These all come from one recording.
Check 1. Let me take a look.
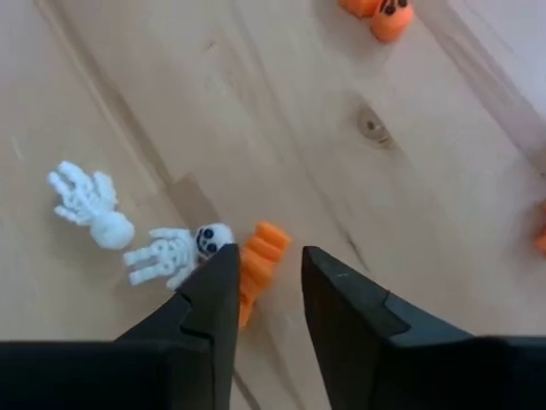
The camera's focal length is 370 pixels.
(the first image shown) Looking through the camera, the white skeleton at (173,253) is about 11.4 cm away.
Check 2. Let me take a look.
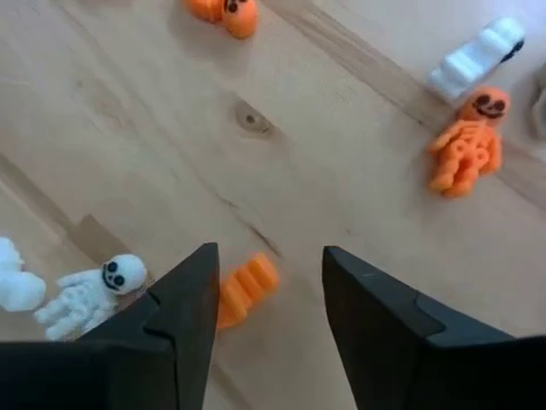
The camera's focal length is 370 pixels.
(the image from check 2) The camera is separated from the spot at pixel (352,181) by 12.3 cm.
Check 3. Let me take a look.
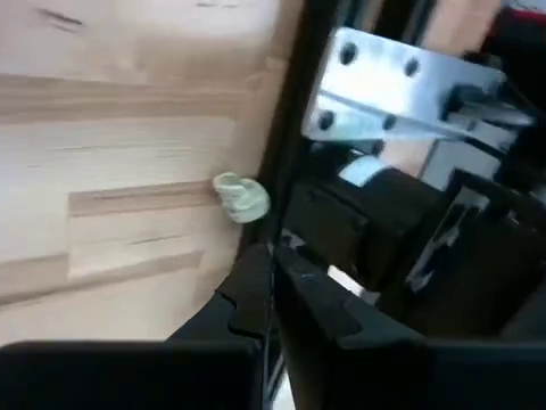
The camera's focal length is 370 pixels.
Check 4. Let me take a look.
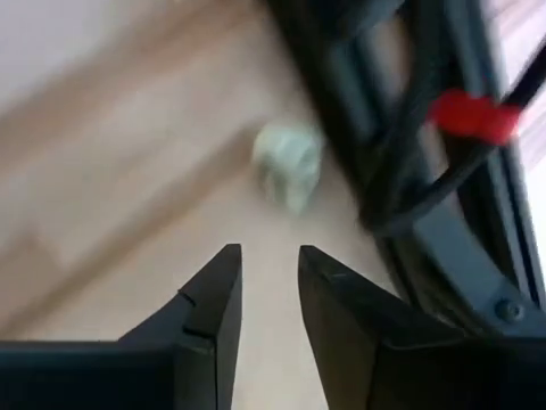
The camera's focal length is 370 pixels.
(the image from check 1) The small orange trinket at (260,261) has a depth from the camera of 11.5 cm.
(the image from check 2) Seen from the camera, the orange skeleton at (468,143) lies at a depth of 11.5 cm.
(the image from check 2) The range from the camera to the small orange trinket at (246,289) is 11.3 cm.
